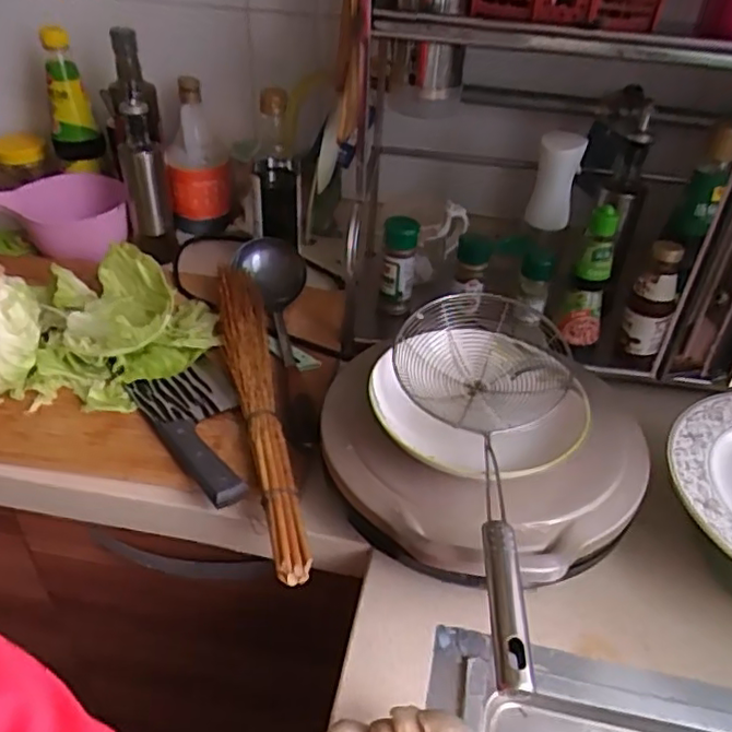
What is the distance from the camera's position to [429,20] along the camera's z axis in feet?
2.02

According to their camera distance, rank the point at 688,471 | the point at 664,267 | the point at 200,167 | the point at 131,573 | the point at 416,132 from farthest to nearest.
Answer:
the point at 200,167 > the point at 416,132 > the point at 131,573 > the point at 664,267 > the point at 688,471

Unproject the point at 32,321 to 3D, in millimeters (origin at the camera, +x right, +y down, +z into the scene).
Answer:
(-334, -44, 672)

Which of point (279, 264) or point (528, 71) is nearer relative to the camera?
point (528, 71)

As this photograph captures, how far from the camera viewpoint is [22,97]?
1.08 meters

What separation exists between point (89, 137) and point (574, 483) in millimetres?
862

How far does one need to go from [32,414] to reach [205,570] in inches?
9.23

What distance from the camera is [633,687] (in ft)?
1.62

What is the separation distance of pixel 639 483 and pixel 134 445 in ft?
1.49

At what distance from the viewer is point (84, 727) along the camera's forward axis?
0.30 m

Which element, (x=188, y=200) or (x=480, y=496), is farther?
(x=188, y=200)

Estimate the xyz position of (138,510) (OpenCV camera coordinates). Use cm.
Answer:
(-21.4, 13.6, 63.1)

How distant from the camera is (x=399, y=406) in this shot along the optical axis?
0.54m

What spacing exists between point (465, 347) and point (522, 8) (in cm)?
33.5

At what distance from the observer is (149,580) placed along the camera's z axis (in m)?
0.79

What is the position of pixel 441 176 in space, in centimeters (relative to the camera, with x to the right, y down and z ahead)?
(10.0, -25.0, 88.3)

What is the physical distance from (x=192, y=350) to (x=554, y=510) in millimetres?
421

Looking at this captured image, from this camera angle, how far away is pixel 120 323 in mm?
659

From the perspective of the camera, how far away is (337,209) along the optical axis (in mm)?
1029

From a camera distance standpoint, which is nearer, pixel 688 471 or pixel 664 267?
pixel 688 471

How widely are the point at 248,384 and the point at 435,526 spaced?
0.872 ft

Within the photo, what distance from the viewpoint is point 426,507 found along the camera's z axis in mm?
504

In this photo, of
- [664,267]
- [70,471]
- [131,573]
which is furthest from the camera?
[131,573]
